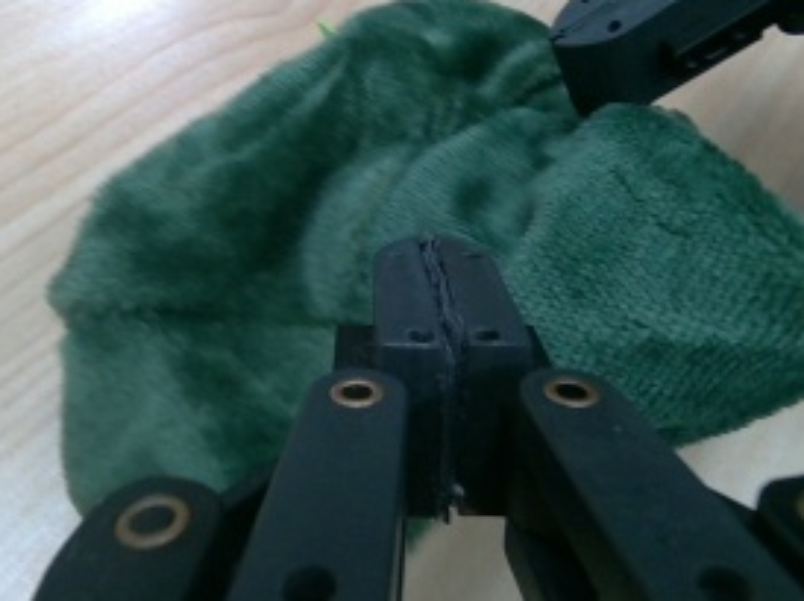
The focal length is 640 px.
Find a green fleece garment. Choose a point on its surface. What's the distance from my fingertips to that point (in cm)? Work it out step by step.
Where the fingertips would meet: at (415, 297), depth ≈ 11.4 cm
Green fleece garment: at (696, 294), depth ≈ 10.6 cm
Ahead = object depth - fingertip depth = 10.6 - 11.4 = -0.8 cm
Right of the fingertips ≈ 4.6 cm
Down from the fingertips ≈ -0.1 cm
Total distance = sqrt(ahead^2 + right^2 + down^2) = sqrt((-0.8)^2 + 4.6^2 + (-0.1)^2) = 4.7 cm
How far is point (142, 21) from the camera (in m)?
0.23
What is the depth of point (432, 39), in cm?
16.4
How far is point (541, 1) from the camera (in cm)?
27.1
